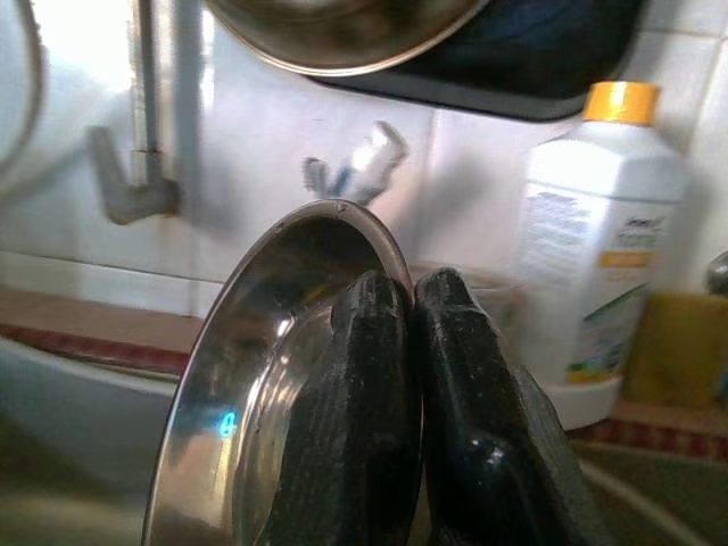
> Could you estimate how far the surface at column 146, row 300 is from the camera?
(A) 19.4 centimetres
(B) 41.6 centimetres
B
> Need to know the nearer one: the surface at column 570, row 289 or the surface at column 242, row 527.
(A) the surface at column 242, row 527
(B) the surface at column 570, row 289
A
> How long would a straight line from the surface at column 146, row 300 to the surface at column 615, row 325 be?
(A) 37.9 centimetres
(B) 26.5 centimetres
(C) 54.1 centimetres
A
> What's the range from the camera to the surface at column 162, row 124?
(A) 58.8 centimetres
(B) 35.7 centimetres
B
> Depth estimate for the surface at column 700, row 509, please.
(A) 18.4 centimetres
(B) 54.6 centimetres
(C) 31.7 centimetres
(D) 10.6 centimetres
C
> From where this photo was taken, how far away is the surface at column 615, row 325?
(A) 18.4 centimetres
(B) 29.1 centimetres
B
